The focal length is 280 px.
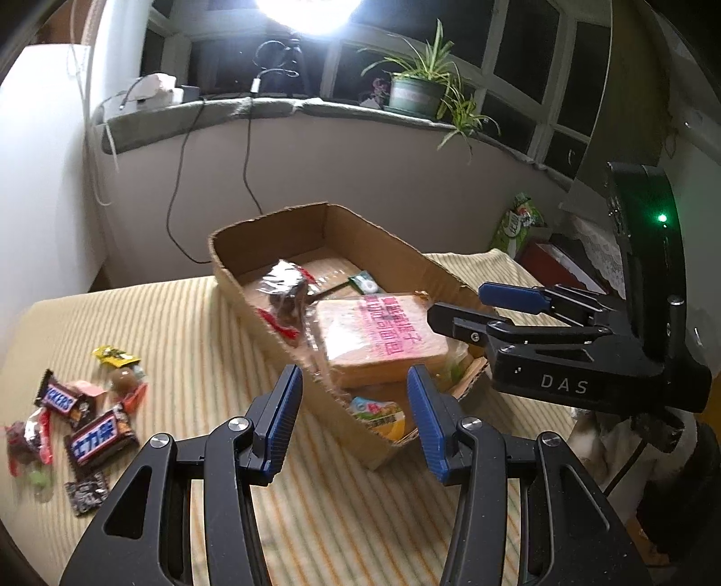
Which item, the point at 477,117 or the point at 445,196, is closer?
the point at 477,117

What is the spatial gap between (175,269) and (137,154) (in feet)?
0.952

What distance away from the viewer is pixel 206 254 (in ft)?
1.859

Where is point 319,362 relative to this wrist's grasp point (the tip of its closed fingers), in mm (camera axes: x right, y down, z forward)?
(-27, 14, 79)

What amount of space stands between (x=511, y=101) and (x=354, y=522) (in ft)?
6.757

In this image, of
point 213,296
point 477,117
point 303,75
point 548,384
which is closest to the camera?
point 548,384

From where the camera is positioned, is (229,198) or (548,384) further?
(229,198)

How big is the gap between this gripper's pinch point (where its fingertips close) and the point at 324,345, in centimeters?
7.7

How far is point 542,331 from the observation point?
0.348 feet

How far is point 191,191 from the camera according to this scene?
468 millimetres

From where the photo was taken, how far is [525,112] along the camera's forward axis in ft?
4.272

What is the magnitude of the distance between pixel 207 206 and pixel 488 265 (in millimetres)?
557

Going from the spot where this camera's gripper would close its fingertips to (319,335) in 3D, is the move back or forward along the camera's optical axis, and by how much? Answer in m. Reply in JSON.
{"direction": "forward", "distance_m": 0.085}

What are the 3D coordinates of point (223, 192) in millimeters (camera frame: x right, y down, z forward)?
(-274, -223, 501)

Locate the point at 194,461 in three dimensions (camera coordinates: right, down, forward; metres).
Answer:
(-0.048, 0.048, 0.061)

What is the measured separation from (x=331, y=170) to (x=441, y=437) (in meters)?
0.597

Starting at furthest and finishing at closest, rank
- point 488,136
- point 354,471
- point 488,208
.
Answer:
point 488,208 > point 488,136 > point 354,471

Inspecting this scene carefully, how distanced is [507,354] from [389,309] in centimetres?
14.2

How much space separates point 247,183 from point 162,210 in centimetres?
19.9

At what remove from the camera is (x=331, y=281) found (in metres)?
0.312

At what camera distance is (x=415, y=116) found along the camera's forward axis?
561 mm

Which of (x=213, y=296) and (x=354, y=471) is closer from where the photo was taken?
(x=354, y=471)

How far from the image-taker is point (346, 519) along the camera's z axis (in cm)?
13.9

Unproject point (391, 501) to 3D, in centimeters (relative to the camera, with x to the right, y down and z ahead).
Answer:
(2.6, 14.0, 15.3)

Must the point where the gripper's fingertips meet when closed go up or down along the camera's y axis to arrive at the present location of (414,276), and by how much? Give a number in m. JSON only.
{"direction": "up", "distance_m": 0.059}

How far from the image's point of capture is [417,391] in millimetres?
102

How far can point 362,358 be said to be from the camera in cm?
19.7
